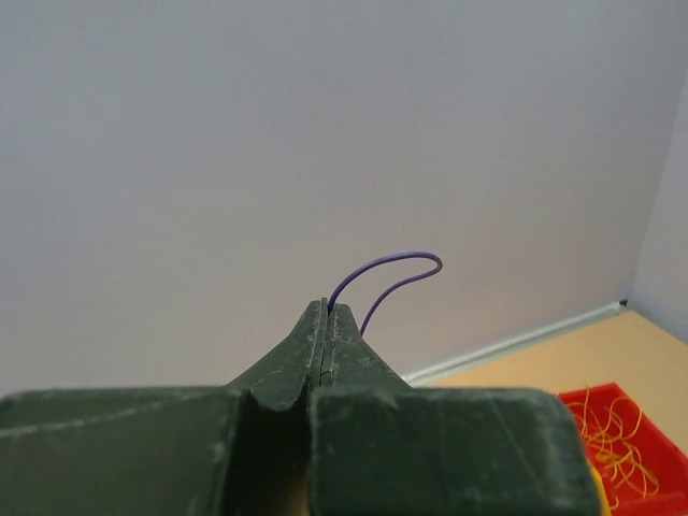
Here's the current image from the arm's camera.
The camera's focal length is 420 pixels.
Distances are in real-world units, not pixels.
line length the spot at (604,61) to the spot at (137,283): 77.6 centimetres.
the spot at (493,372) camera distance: 82.5 centimetres.
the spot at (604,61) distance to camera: 64.5 centimetres.
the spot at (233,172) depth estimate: 55.6 centimetres.
